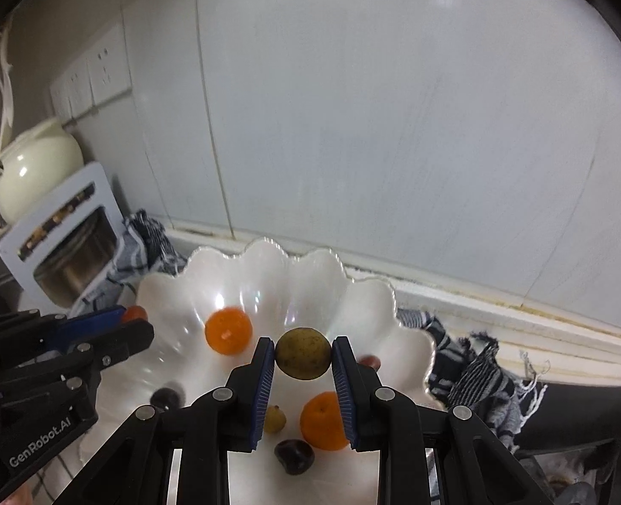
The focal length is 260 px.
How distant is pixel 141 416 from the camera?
0.056 meters

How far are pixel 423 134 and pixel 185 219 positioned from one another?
28.7cm

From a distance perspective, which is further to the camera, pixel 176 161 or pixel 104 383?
pixel 176 161

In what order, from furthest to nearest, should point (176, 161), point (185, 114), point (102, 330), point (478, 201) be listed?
point (176, 161), point (185, 114), point (478, 201), point (102, 330)

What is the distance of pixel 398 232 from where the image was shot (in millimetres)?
226

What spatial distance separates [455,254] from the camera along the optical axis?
0.710 ft

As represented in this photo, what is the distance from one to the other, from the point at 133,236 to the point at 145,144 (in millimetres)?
120

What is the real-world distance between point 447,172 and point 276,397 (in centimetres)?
23.0

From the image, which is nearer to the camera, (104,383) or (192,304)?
(104,383)

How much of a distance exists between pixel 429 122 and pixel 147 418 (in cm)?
22.0

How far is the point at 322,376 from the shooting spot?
0.214 metres

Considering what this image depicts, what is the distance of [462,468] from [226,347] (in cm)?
21.2

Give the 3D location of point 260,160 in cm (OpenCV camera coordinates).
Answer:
(-4.5, -8.4, 22.4)

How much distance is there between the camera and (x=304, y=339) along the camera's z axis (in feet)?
0.372

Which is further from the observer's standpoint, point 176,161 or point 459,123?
point 176,161

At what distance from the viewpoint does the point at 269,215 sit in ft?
0.866

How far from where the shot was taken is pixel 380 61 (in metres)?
0.140

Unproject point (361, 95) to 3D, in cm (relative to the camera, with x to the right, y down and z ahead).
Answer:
(3.7, -11.3, 16.1)

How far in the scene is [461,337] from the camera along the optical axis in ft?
0.772

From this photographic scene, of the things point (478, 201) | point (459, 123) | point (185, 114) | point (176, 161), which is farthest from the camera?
point (176, 161)

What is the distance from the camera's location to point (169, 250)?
0.316 metres

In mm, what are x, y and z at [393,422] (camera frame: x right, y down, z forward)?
(24, 47, 60)

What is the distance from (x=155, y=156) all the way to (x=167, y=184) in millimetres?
40
